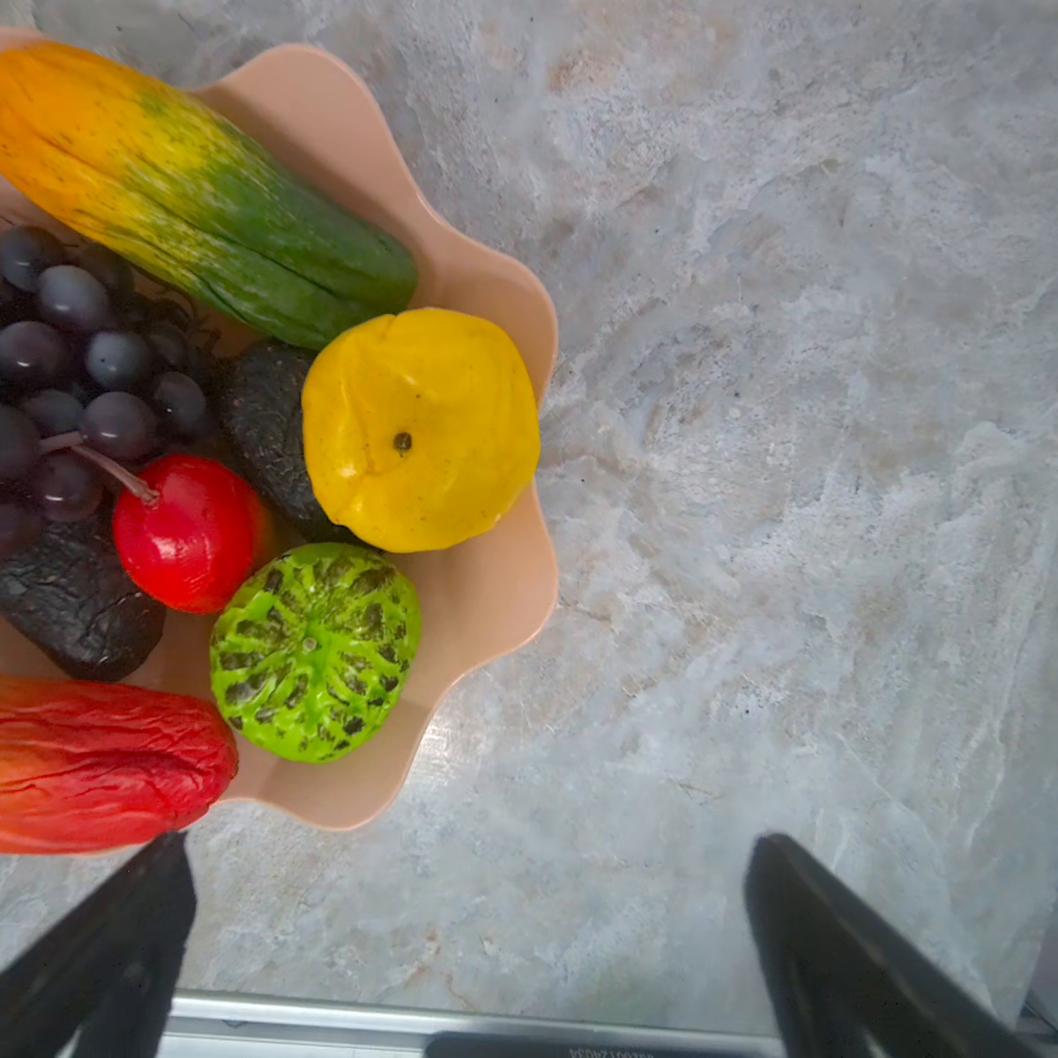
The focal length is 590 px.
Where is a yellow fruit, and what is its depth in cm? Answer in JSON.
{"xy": [420, 391], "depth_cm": 16.4}
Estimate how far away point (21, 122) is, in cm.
16.9
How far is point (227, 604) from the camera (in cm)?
20.6
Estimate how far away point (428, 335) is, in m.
0.168
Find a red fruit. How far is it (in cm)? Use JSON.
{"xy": [190, 538], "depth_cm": 18.8}
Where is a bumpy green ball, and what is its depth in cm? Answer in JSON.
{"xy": [319, 626], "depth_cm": 18.9}
